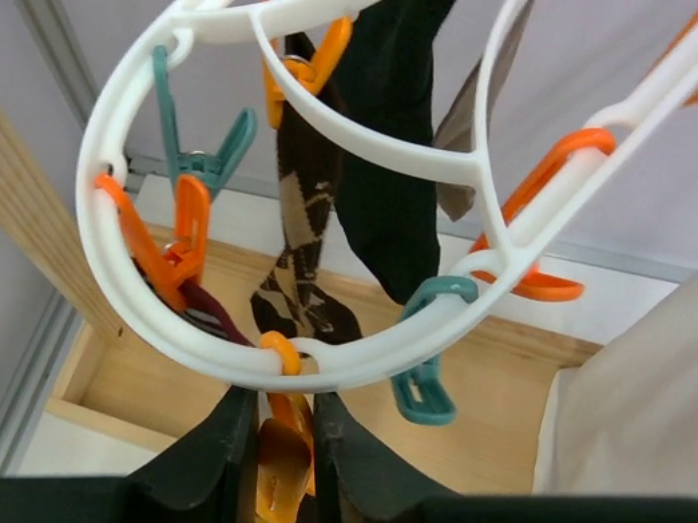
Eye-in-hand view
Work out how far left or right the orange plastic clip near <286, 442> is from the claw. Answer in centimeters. Around 0.1 cm to the right.
